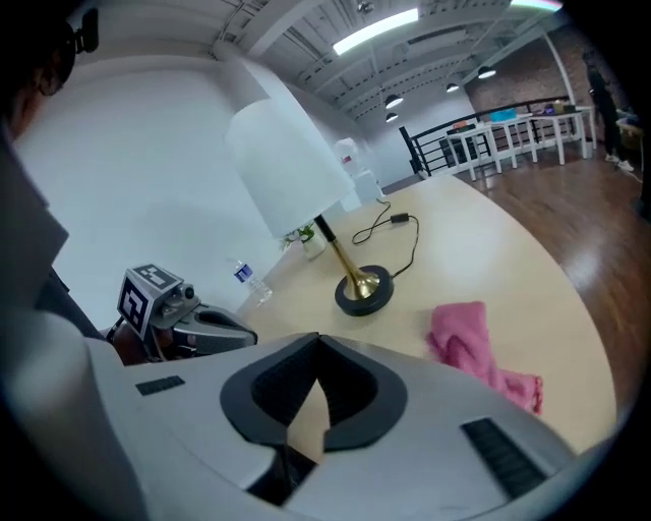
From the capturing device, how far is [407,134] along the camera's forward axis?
9.549ft

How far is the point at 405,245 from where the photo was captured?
0.379 meters

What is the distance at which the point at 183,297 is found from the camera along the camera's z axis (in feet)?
0.568

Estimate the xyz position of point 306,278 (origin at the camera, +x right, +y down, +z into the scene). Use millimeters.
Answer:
(-52, 76, 557)

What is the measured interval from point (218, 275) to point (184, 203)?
1.311ft

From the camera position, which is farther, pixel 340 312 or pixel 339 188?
pixel 340 312

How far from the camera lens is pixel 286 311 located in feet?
1.475

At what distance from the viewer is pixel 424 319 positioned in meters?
0.206

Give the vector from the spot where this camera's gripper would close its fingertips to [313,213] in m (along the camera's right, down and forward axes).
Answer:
(-0.002, -0.107, 0.074)

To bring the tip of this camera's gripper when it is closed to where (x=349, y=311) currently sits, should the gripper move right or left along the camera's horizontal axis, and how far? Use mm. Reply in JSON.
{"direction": "right", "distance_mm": 64}

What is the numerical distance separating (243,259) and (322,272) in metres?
0.501

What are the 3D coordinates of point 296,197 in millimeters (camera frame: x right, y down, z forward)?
(-29, -72, 177)

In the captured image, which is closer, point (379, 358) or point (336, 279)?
point (379, 358)

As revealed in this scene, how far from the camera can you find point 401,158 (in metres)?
4.241

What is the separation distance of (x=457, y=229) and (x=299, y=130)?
39.8 centimetres

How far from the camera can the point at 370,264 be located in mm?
406

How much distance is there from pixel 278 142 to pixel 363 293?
0.284 metres

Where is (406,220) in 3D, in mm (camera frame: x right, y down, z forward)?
(288, -126, 471)

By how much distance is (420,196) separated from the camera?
1.814ft

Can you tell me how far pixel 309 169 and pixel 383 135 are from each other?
5.939 m

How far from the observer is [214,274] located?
0.641 meters

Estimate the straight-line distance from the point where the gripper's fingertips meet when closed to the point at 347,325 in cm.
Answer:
20.8

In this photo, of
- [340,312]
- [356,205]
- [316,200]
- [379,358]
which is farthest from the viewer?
[356,205]

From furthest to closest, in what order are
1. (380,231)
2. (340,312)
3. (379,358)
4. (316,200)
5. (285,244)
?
1. (285,244)
2. (380,231)
3. (340,312)
4. (316,200)
5. (379,358)

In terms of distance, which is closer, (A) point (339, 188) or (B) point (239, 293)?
(A) point (339, 188)

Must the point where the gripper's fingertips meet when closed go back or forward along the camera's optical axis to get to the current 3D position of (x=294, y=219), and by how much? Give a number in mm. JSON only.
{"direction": "forward", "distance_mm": 80}

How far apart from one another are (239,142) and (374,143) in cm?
580.7
